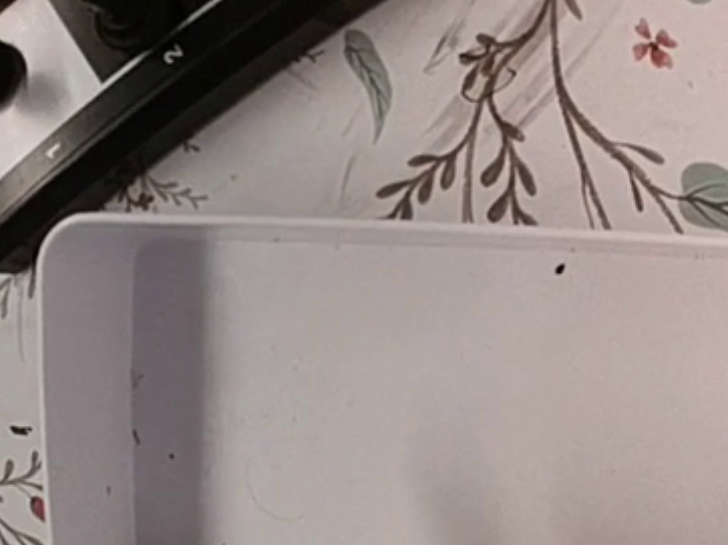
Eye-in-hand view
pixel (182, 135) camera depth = 0.145 metres
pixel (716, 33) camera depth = 0.137 metres
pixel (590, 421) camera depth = 0.138 metres
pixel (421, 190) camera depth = 0.141 metres
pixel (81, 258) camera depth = 0.121 metres
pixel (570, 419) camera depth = 0.139 metres
